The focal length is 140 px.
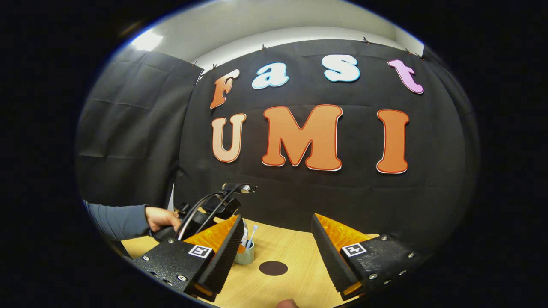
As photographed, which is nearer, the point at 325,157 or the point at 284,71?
the point at 325,157

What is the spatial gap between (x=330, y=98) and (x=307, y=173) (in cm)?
38.8

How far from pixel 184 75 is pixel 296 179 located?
127.9 cm

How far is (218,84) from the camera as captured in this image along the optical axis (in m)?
0.83

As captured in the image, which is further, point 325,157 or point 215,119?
point 215,119

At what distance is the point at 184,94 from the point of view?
0.81m

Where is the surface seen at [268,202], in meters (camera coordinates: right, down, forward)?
(-0.039, 0.253, 0.644)

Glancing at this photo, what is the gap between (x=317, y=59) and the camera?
530mm

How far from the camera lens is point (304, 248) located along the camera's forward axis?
43.5cm

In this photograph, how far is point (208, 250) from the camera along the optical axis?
64 mm

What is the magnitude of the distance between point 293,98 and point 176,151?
876 mm

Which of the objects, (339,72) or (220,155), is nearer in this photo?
(339,72)

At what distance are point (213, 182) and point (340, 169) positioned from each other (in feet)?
2.37

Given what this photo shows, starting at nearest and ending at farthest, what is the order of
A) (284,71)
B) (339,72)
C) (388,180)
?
(388,180) < (339,72) < (284,71)

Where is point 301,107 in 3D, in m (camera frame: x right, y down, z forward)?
(0.112, -0.257, 0.563)

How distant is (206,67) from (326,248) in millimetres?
1600

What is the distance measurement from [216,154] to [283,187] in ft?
1.54

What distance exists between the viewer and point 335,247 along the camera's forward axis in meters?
0.07

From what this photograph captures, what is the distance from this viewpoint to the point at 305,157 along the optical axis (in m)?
0.55

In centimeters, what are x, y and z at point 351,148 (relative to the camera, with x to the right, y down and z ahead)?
(29.4, -4.1, 47.3)

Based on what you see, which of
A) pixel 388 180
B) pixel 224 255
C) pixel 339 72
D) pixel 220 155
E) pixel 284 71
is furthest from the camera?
pixel 220 155

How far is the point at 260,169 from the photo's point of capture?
2.147ft

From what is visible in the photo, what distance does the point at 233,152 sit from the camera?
2.370 feet
